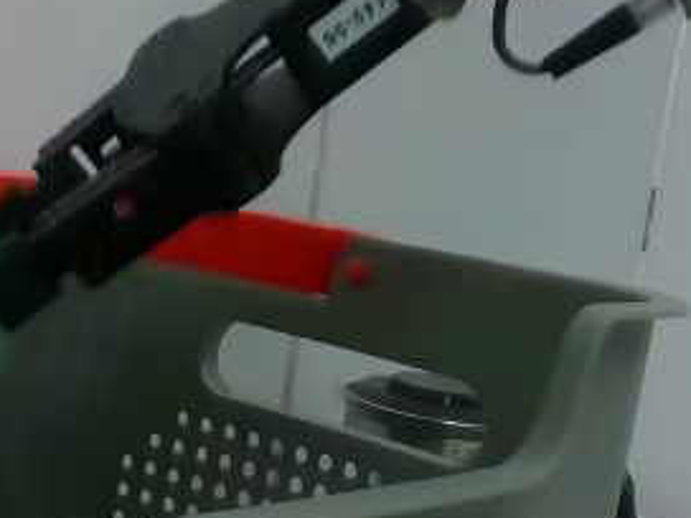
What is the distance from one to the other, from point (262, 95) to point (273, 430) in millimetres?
145

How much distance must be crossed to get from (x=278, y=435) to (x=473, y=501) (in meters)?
0.193

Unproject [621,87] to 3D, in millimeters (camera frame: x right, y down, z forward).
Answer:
(159, -100, 919)

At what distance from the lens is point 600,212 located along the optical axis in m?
0.928

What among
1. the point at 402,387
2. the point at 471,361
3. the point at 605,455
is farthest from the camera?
the point at 402,387

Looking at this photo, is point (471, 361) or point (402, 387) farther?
point (402, 387)

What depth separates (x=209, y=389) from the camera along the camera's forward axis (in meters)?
0.519

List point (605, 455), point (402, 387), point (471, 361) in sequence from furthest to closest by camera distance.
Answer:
point (402, 387)
point (471, 361)
point (605, 455)

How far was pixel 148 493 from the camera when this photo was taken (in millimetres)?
527

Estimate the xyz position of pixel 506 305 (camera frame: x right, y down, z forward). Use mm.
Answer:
(46, 13, 448)

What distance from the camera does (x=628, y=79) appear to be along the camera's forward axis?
3.037 feet

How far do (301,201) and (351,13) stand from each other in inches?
11.42

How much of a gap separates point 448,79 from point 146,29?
0.708 ft

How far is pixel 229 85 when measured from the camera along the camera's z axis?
0.393m

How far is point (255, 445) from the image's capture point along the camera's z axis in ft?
1.665

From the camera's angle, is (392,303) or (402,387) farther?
(402,387)

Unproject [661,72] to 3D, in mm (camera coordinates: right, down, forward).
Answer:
(191, -113, 960)

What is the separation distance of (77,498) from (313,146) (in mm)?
222

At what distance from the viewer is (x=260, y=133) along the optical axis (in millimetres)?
400

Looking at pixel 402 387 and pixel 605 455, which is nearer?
pixel 605 455

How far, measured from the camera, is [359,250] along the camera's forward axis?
0.492m

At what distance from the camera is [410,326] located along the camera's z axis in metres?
0.472

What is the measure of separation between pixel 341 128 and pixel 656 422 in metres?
0.392
